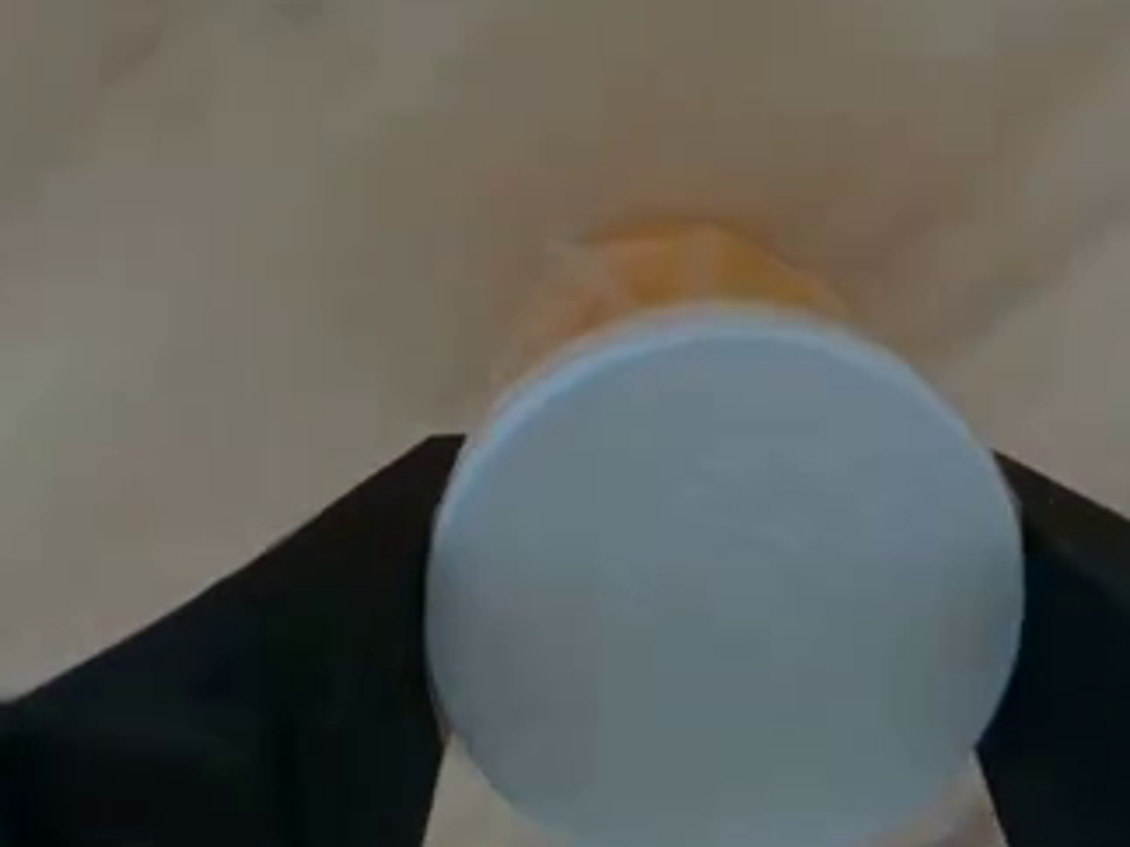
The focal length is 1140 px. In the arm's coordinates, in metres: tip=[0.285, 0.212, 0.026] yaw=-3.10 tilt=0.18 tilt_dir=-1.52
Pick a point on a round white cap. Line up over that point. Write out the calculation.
Round white cap: pixel (729, 582)
Spot straight below the gripper: (713, 502)
Error right in the image ≈ -0.002 m
Error up in the image ≈ 0.004 m
Image right, in the arm's axes = (cos(yaw), sin(yaw)) = (cos(-3.10), sin(-3.10)) = (-0.999, -0.042)
Image up, in the arm's axes = (-sin(yaw), cos(yaw)) = (0.042, -0.999)
Move = error right × image right + error up × image up = -0.002 × (-0.999, -0.042) + 0.004 × (0.042, -0.999) = (0.002, -0.004) m
Target = tip + move = (0.285, 0.212) + (0.002, -0.004) = (0.287, 0.208) m
Length of the move = √(0.002² + (-0.004)²) = 0.004 m
Lined up already (within 0.02 m)? 0.004 < 0.02, so yes
